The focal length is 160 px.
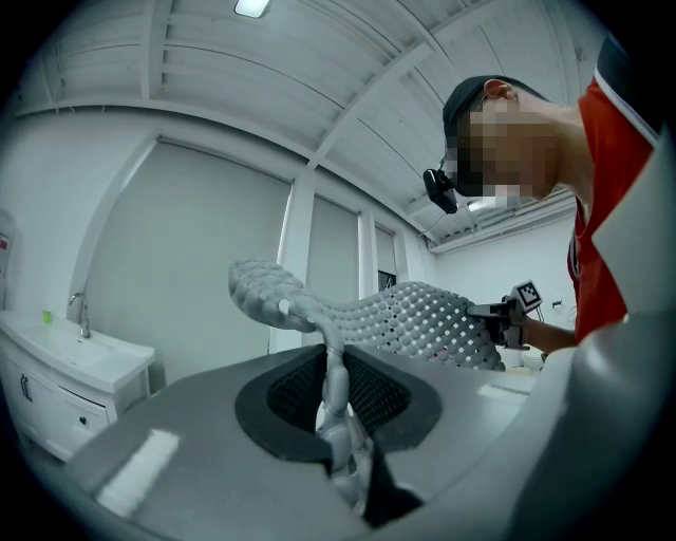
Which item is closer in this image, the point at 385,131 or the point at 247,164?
the point at 247,164

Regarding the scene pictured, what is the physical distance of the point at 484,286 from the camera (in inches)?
95.47

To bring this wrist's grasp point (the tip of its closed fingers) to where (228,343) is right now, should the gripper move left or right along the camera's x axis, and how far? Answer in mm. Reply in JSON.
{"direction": "left", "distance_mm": 786}

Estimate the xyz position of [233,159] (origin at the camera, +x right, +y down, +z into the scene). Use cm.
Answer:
(-83.0, -90.0, 102.2)

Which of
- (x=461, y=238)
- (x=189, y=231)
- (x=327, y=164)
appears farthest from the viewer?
(x=461, y=238)

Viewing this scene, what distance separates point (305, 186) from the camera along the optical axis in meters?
1.318

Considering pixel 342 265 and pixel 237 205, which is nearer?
pixel 237 205

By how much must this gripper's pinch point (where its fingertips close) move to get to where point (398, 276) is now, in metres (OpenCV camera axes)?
(0.951, 0.059, 2.218)

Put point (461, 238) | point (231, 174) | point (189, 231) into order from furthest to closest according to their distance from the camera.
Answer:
point (461, 238)
point (231, 174)
point (189, 231)

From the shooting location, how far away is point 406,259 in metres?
2.273

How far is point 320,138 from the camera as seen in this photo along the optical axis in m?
1.416

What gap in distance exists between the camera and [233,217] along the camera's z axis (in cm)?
104.0

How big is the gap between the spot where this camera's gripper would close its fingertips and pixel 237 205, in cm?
131.8

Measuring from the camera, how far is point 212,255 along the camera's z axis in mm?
956

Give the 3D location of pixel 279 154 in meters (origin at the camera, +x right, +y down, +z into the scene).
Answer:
(-0.513, -1.044, 1.233)

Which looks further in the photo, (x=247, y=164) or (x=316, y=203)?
(x=316, y=203)

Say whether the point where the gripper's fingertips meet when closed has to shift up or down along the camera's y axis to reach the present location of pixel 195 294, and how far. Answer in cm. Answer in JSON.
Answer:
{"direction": "down", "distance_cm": 12.0}

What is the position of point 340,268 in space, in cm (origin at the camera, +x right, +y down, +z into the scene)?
(4.9, 0.0, 153.9)

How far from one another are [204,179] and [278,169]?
61.9 centimetres

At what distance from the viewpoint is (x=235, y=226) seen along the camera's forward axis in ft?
3.427

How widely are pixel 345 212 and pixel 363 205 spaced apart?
301mm

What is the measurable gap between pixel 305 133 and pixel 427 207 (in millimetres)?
1993

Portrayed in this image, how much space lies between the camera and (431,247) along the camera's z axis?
2901mm

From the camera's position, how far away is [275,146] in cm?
122.1

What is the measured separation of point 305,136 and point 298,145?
0.676 feet

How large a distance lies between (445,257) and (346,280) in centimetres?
277.8

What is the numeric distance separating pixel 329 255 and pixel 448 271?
2.922 metres
